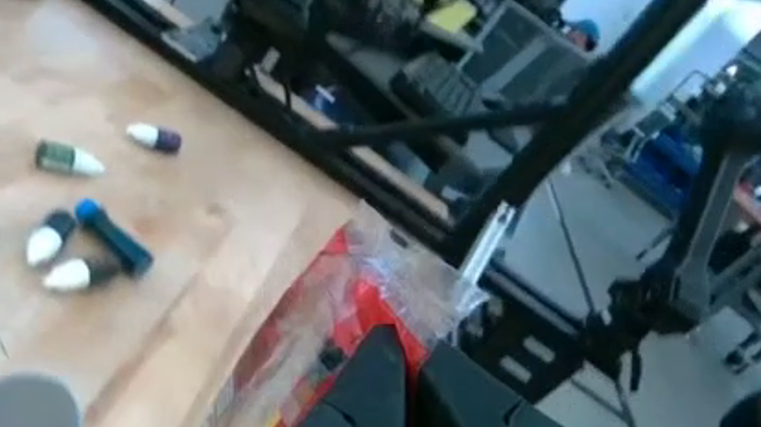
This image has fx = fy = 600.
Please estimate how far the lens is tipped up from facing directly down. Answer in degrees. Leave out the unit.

67

